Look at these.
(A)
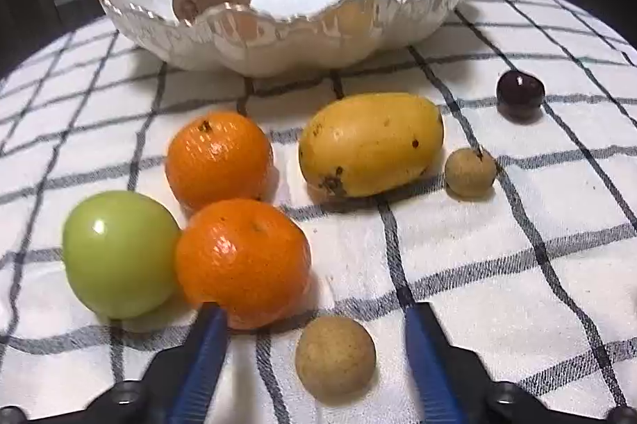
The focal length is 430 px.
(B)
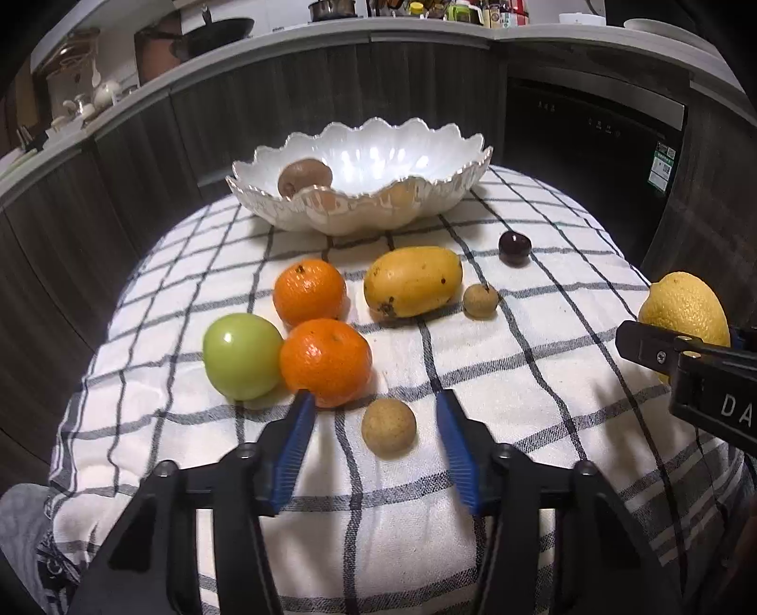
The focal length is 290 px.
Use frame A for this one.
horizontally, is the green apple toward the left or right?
left
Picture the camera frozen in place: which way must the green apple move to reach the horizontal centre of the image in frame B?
right
